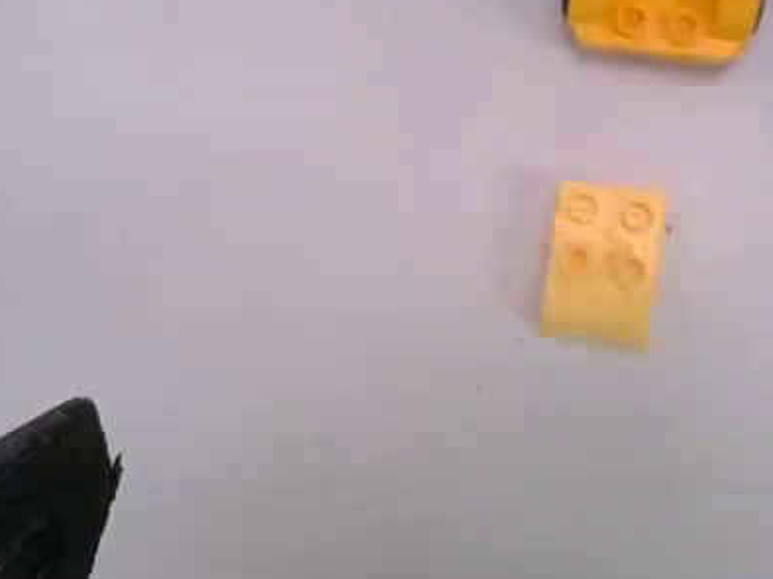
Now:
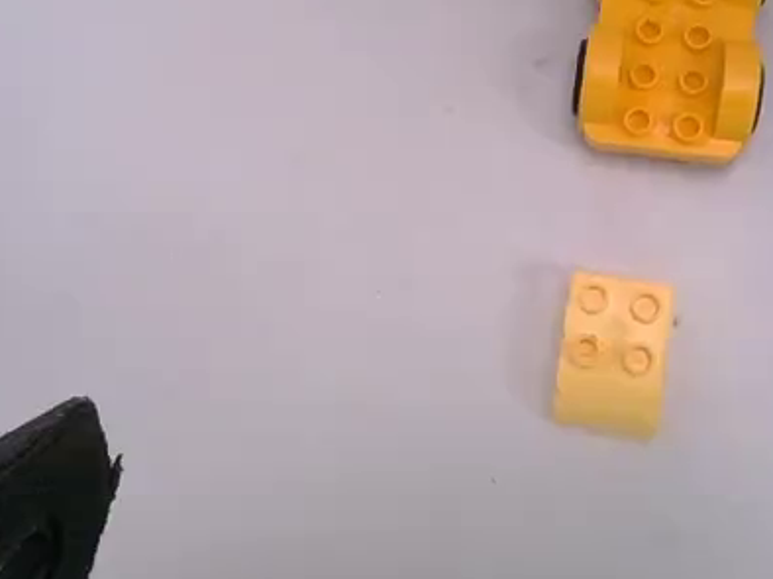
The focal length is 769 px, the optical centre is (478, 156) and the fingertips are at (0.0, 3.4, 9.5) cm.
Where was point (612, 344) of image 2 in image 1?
[603, 255]
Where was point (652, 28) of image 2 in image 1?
out of view
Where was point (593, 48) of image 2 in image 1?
out of view
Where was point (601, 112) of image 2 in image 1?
[592, 11]
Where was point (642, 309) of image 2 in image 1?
[634, 218]
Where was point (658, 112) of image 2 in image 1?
[653, 10]
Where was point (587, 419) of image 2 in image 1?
[576, 330]
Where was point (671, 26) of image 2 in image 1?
out of view
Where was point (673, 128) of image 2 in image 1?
[669, 27]
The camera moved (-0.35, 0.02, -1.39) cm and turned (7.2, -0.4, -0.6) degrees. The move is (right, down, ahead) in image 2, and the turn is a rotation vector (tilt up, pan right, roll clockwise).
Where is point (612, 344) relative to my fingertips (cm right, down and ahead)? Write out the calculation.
Same point in image 1: (603, 255)
Lens distortion: small
With the camera's turn undone = (603, 255) rotated by (-7.2, 0.4, 0.6) degrees = (610, 357)
Shift in y = 357 - 344 = 13 px
Pixels from centre = 357 - 156 = 201 px
Depth = (focal length × move down - pixels from centre × move ahead) / shift = (769 × 0.02 - 201 × (-1.39)) / 13 = (15.38 - (-279.39)) / 13 = 294.77 / 13 = 22.7 cm
Right of the camera = (x - centre x) × depth / focal length = (612 - 478) × 22.7 / 769 = 4.0 cm
Down from the camera = (y - centre y) × depth / focal length = (344 - 156) × 22.7 / 769 = 5.5 cm
From the fingertips = (right, down, depth) - fingertips = (4.0, 5.5, 22.7) - (0.0, 3.4, 9.5) = (4.0, 2.1, 13.2) cm
Would the fingertips close on that exact spot? no
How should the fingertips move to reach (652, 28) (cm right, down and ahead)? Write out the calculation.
Same point in image 1: out of view, so can't triangulate
Estimated depth ≈ 25.8 cm
Right of the camera = (x - centre x) × depth / focal length = (652 - 478) × 25.8 / 769 = 5.8 cm
Down from the camera = (y - centre y) × depth / focal length = (28 - 156) × 25.8 / 769 = -4.3 cm
From the fingertips = (right, down, depth) - fingertips = (5.8, -4.3, 25.8) - (0.0, 3.4, 9.5) = (5.8, -7.7, 16.3) cm
Would the fingertips close on that exact spot? no
